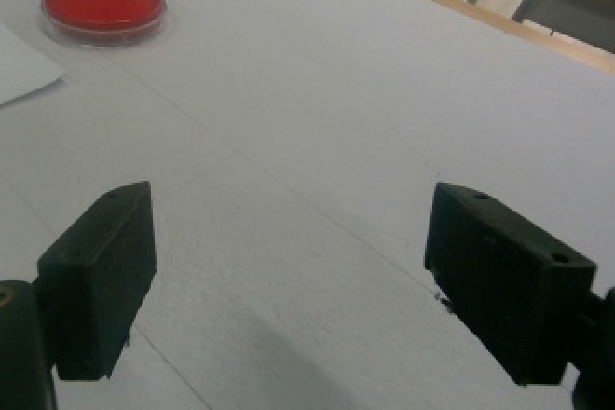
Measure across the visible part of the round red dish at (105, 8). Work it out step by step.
True size ≈ 7.5 cm
Opposite edges: (43, 7), (164, 7)
Size in the image = 164 - 43 = 121 px
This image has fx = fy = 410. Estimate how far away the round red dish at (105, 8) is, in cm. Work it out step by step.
Distance = focal length · true size / size in the image = 410 · 7.5 / 121 = 25.4 cm
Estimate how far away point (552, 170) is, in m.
0.229
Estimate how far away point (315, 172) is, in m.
0.204
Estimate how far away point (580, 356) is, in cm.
6.7
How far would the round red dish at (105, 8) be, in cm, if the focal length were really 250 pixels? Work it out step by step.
Distance = focal length · true size / size in the image = 250 · 7.5 / 121 = 15.5 cm
